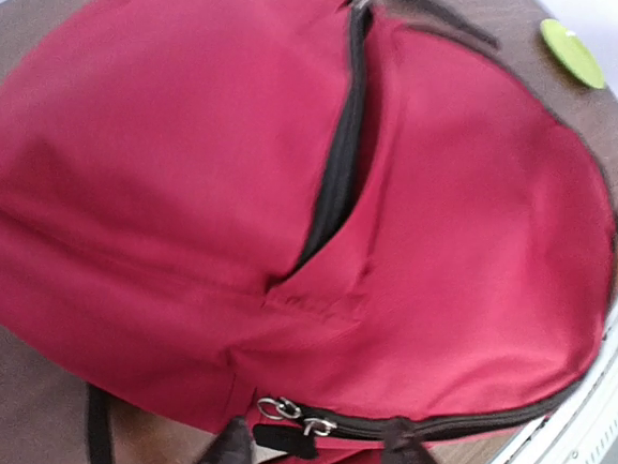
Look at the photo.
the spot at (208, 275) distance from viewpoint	5.1 in
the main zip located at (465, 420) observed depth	5.3 in
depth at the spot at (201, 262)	5.0 in
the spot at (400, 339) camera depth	5.4 in
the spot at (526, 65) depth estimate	16.1 in
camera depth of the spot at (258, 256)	5.0 in
